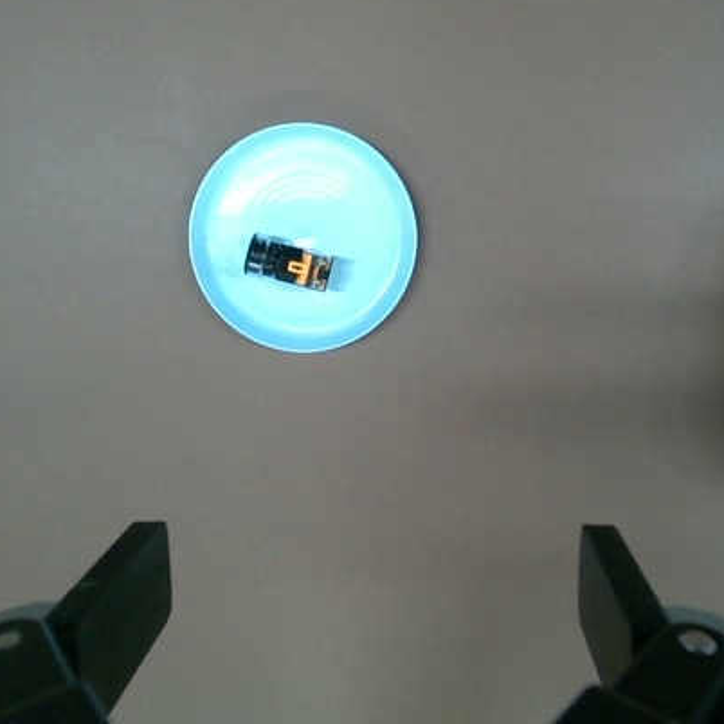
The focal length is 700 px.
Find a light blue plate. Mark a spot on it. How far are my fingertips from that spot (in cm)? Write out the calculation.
Where the fingertips would meet: pixel (374, 563), depth ≈ 16.4 cm
Light blue plate: pixel (310, 184), depth ≈ 57.3 cm
Forward = object depth − fingertip depth = 57.3 − 16.4 = 40.9 cm
Right of the fingertips ≈ -7.8 cm
Down from the fingertips ≈ -15.6 cm
Total distance = √(forward² + right² + down²) = √(40.9² + (-7.8)² + (-15.6)²) = 44.5 cm
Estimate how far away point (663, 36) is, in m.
0.567
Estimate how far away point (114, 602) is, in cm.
12.3
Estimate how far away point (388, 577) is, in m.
0.613
